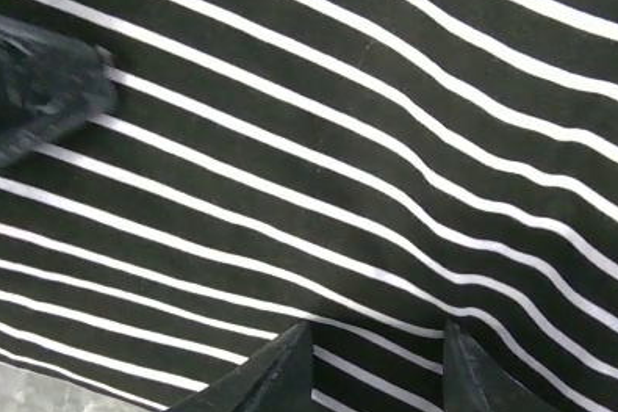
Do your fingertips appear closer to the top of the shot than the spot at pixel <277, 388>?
Yes.
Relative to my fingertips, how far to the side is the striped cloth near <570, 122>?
Right by 41 millimeters.
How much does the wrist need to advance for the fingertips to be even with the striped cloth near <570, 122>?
22 millimeters.
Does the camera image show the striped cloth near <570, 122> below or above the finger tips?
Above.
